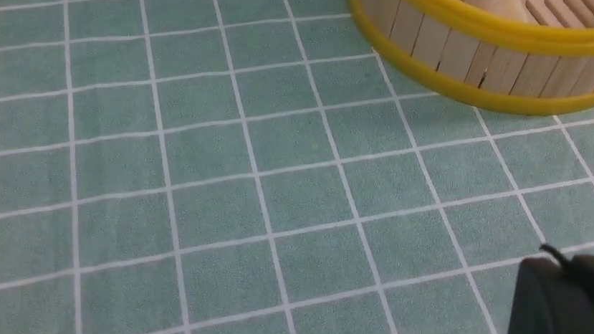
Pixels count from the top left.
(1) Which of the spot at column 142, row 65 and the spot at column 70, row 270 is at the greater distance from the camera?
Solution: spot at column 142, row 65
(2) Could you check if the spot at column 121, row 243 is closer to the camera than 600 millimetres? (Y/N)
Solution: Y.
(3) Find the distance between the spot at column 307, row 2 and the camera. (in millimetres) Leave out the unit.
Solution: 448
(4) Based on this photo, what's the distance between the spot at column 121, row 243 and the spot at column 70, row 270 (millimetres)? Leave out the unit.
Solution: 27
